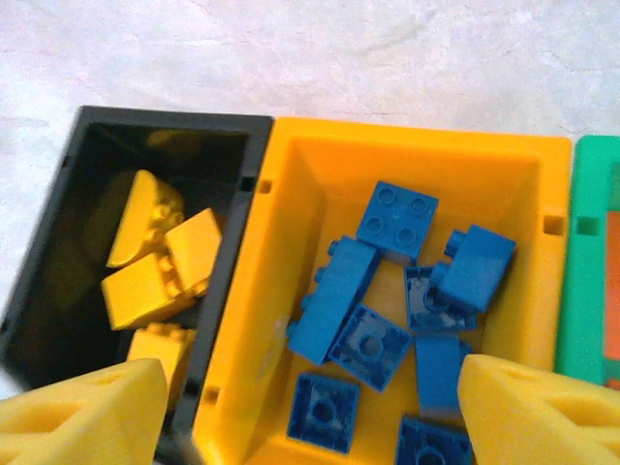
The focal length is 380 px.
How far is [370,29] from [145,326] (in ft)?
0.83

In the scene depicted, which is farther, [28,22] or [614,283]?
[28,22]

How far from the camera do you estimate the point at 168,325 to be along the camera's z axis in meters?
0.23

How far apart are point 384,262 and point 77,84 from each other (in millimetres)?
313

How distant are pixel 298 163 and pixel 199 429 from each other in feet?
0.40

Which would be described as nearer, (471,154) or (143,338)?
(471,154)

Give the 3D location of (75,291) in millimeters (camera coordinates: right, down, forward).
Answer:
(-133, 33, 217)

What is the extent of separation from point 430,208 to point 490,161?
0.04 metres

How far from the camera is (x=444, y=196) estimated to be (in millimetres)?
188

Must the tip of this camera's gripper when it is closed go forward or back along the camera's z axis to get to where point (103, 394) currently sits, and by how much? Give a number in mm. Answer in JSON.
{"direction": "back", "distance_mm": 22}

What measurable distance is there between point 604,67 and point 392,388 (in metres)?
0.22

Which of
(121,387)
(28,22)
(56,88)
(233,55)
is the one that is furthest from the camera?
(28,22)

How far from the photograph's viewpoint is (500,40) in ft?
0.78

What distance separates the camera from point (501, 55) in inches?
9.25

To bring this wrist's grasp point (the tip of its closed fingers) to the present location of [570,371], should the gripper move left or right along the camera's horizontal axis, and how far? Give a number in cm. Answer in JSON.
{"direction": "right", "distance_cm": 8.3}

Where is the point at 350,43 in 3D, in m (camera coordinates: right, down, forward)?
(0.032, -0.135, 0.268)

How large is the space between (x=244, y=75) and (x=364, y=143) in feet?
0.54

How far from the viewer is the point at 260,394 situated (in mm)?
181

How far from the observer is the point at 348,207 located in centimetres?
23.3

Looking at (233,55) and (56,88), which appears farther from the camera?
(56,88)

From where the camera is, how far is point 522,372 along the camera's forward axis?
0.08m

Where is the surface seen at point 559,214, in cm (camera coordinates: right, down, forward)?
(9.0, -0.7, 13.3)

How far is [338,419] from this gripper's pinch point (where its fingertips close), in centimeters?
11.0

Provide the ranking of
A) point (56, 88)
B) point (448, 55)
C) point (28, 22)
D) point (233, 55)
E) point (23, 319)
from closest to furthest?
point (23, 319) < point (448, 55) < point (233, 55) < point (56, 88) < point (28, 22)

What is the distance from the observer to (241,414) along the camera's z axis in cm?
16.6

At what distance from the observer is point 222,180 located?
26.0 centimetres

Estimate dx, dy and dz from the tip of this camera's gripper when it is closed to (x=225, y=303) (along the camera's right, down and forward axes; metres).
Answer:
(-0.036, -0.005, 0.069)
